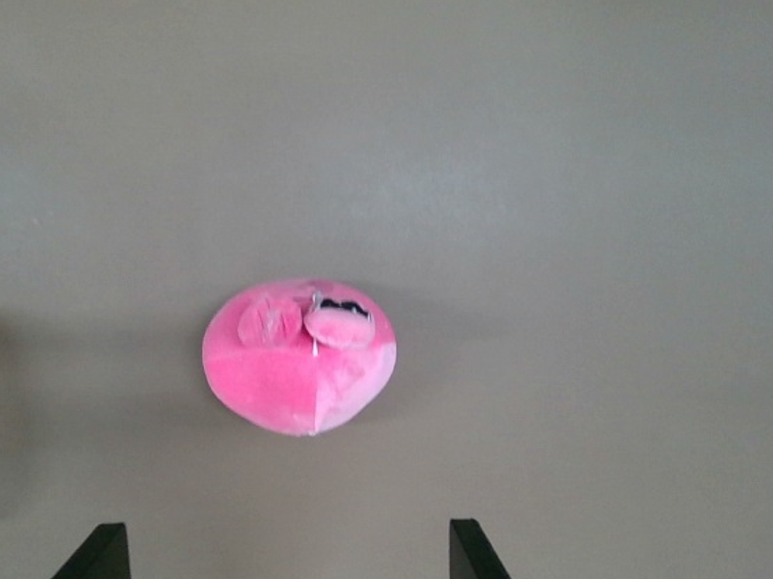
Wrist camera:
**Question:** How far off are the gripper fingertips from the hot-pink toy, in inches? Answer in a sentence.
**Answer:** The hot-pink toy lies roughly 13.8 in from the fingertips.

